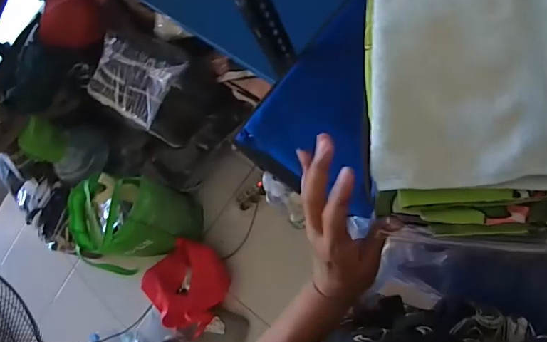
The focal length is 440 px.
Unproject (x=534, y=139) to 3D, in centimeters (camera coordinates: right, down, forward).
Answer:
(19.2, -2.0, 28.2)

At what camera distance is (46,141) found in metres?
1.29

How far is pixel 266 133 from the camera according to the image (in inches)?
29.52

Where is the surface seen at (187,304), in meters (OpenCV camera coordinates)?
(-0.291, 0.447, 1.396)

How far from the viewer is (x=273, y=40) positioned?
73.7 centimetres

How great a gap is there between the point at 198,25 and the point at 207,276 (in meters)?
0.80

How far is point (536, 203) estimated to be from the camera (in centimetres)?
29.8

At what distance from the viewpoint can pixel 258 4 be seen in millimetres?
649

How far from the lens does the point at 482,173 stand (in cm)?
29.3

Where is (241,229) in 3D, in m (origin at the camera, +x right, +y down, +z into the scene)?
(-0.111, 0.201, 1.501)

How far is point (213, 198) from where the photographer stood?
1547 mm

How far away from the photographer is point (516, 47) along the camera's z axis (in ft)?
0.96

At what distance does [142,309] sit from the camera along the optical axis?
1469 millimetres

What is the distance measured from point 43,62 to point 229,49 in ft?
2.47
